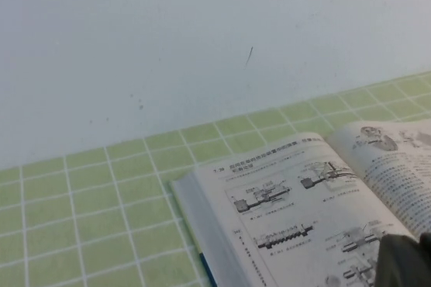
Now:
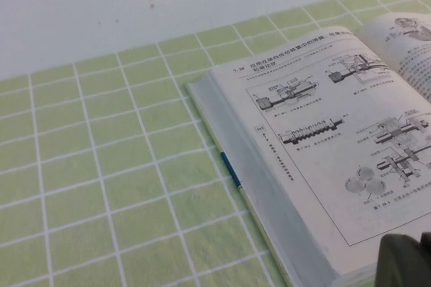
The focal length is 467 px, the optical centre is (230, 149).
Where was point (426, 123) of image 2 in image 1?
hidden
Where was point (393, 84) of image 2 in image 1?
[358, 193]
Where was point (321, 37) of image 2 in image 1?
[294, 143]
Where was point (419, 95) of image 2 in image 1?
[382, 203]
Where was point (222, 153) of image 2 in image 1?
[201, 255]
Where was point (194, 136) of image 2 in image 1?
[175, 235]
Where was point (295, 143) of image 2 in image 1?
[269, 247]
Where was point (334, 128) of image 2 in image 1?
[305, 234]
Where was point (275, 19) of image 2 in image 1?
[254, 119]
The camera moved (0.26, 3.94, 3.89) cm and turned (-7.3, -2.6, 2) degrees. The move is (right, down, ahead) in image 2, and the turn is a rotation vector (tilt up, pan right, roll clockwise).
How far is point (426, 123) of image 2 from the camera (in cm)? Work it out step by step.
In image 1: hidden, so can't triangulate
Estimated depth ≈ 40.2 cm
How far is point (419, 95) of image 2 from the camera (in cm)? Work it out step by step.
In image 1: (382, 203)
Lens distortion: small
With the camera's turn undone = (382, 203) rotated by (7.3, 2.6, -2) degrees = (406, 138)
Shift in y = 138 - 95 = 43 px
Pixels from centre = 138 - 149 = -11 px
Depth = (focal length * move down - pixels from centre * move ahead) / shift = (467 * 3.94 - (-11) * 3.89) / 43 = (1839.98 - (-42.79)) / 43 = 1882.77 / 43 = 43.8 cm
